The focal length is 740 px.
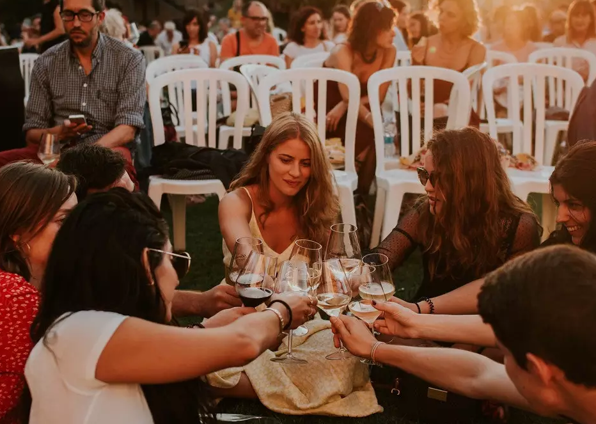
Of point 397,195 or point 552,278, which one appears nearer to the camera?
point 552,278

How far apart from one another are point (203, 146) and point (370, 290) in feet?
11.2

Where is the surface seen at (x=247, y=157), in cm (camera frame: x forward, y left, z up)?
(518, 35, 38)

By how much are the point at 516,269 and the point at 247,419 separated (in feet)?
4.67

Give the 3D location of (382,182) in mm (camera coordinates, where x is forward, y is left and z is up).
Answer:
(4865, -555, 194)

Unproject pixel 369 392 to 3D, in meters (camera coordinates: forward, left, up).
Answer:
(3.27, -0.32, -0.80)

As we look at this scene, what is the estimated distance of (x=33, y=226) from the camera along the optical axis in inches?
96.8

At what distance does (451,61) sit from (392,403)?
3964mm

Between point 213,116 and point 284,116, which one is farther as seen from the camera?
point 213,116

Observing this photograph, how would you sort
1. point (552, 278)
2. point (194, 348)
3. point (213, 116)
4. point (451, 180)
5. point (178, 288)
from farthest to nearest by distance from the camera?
point (213, 116)
point (178, 288)
point (451, 180)
point (194, 348)
point (552, 278)

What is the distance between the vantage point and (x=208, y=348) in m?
1.89

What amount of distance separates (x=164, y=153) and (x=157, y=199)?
34 centimetres

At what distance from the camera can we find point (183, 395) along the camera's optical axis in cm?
198

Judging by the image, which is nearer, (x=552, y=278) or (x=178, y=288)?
(x=552, y=278)

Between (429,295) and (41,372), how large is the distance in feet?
6.50

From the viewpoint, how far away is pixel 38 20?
1340cm

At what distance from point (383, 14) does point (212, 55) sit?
4.36 meters

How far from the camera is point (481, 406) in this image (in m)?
3.08

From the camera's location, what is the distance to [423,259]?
346 centimetres

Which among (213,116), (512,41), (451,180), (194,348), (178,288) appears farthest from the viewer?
(512,41)

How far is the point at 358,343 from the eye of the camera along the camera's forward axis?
2.52 meters

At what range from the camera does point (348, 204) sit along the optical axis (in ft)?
15.8

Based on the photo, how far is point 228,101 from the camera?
20.5 ft
